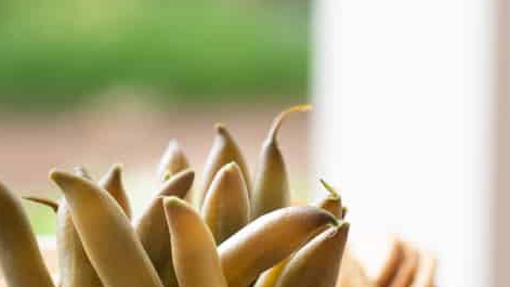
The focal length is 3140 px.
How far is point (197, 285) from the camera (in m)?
0.732
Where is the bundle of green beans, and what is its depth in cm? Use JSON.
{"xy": [174, 270], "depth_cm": 75.0}
